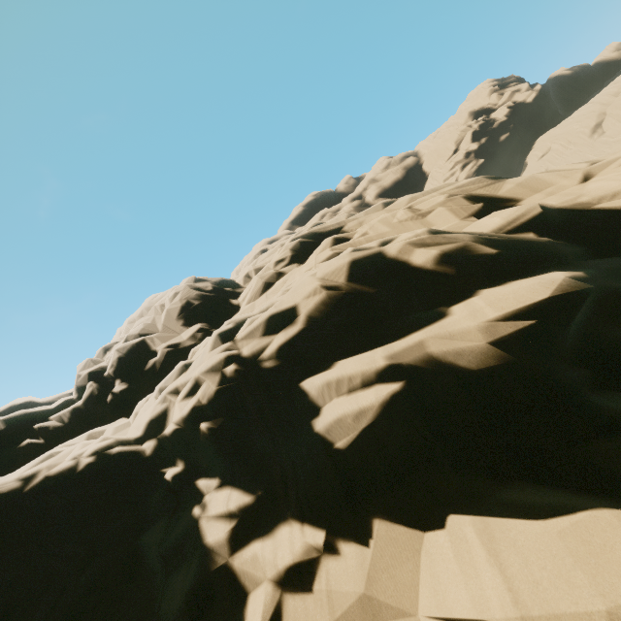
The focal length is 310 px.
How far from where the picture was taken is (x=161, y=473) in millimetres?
8609

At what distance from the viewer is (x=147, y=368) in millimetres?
14328

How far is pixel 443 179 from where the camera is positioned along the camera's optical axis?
63125mm

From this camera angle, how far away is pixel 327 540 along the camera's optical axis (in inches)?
224

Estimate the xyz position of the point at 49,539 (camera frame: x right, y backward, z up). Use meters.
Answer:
(-6.51, -7.75, -5.71)

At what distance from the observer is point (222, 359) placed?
27.7ft

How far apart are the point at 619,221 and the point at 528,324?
495 centimetres

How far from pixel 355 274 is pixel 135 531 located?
9171mm

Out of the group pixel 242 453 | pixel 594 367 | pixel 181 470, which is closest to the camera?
pixel 594 367

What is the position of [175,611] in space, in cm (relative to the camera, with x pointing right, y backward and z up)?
(-265, -608, -590)

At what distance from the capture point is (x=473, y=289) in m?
6.53

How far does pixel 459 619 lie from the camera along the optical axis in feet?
12.8

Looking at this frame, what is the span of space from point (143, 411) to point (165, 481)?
3164 mm

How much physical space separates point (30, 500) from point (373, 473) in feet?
29.4

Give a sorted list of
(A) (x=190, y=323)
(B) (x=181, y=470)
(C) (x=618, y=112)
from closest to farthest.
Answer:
(B) (x=181, y=470), (A) (x=190, y=323), (C) (x=618, y=112)

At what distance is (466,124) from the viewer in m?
67.2

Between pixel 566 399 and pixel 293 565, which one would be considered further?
pixel 293 565

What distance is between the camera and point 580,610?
3.27 meters

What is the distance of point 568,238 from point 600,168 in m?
4.23

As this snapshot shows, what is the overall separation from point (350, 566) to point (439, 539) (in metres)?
1.54

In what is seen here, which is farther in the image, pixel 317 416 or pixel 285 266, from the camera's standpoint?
pixel 285 266

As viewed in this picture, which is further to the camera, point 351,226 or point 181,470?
point 351,226

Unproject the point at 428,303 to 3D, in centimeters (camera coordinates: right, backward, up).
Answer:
(278, -733, 17)
